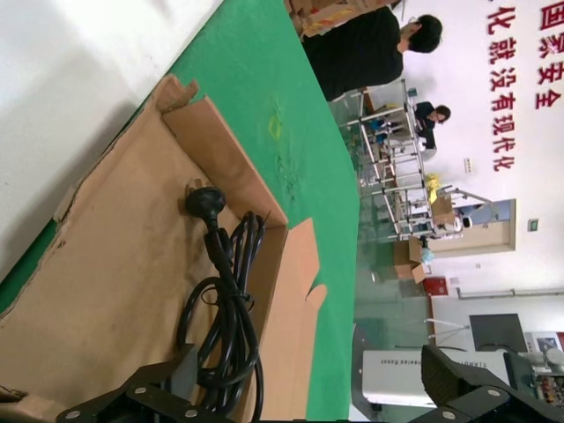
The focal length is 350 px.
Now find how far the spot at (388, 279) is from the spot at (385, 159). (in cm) 164.8 centimeters.
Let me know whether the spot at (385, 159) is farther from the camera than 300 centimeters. Yes.
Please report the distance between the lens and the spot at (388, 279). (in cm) 463.5 centimeters.
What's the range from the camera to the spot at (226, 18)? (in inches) 18.0 inches.
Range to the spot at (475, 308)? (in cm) 646.8 centimeters.
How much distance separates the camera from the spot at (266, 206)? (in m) 0.384 meters.
